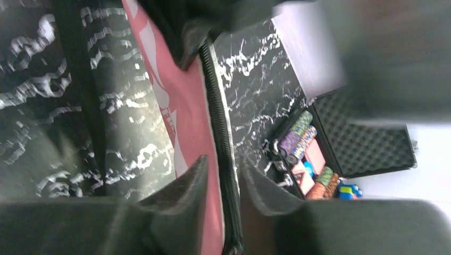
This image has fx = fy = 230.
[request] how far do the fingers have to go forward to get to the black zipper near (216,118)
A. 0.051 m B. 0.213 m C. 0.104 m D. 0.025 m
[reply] D. 0.025 m
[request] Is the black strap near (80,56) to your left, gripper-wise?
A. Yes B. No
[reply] A. Yes
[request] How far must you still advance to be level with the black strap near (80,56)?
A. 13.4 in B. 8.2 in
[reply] B. 8.2 in
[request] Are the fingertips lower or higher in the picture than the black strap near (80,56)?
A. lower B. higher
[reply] A. lower
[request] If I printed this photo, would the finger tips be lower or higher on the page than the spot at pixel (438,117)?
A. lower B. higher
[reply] A. lower
